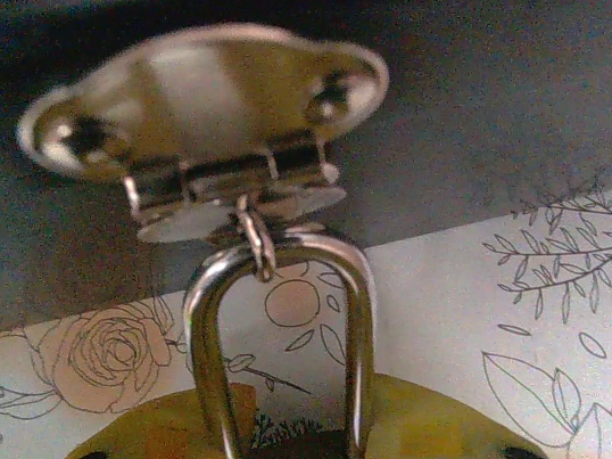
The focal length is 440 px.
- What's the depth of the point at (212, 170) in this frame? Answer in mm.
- Maybe 46 millimeters.
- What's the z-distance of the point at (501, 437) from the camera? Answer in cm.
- Somewhere near 7 centimeters.
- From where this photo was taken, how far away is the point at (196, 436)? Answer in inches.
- 3 inches or so.
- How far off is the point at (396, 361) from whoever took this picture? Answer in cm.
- Maybe 10 centimeters.
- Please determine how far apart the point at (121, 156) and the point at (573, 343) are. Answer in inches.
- My estimate is 4 inches.
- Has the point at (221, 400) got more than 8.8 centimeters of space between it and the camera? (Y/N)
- N.
